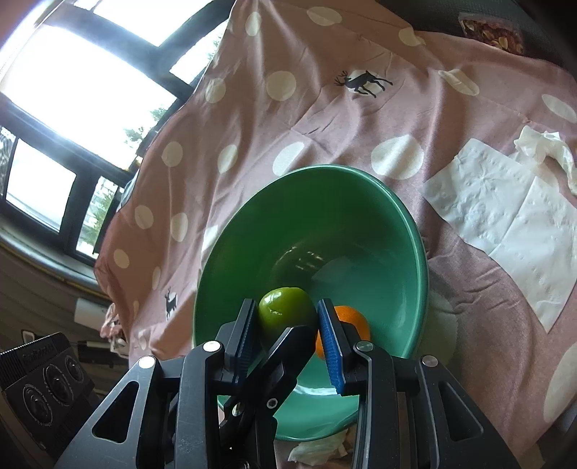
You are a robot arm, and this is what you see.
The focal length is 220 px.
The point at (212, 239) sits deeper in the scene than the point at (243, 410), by 0.290 metres.
